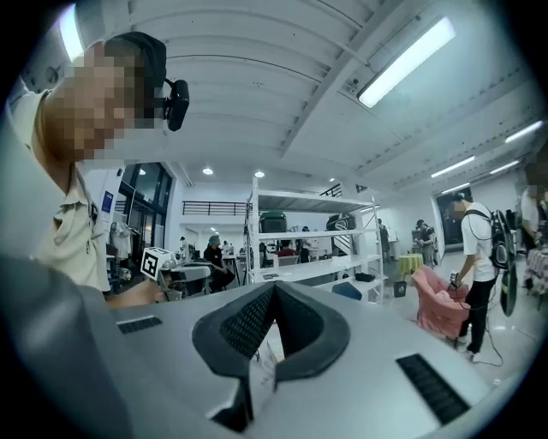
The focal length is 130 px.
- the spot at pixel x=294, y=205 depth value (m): 1.8
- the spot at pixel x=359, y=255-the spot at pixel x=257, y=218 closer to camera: spot at pixel x=257, y=218
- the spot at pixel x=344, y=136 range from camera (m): 1.8
